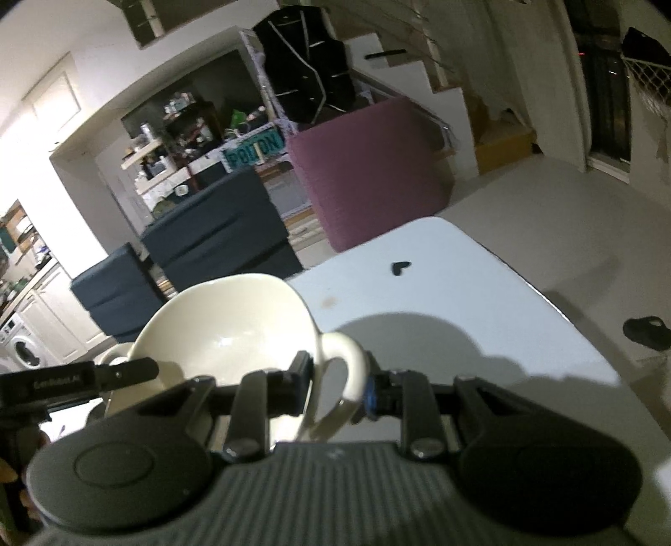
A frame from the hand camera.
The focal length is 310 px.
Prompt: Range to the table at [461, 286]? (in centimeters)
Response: 32.1 cm

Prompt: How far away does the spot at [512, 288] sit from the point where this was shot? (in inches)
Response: 11.4 in

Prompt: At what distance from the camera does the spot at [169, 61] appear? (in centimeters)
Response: 115.4 cm

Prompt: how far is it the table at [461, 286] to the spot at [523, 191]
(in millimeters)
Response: 1852 mm

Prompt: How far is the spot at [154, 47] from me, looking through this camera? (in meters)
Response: 1.046 m

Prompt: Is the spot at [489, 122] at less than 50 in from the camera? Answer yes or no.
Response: No

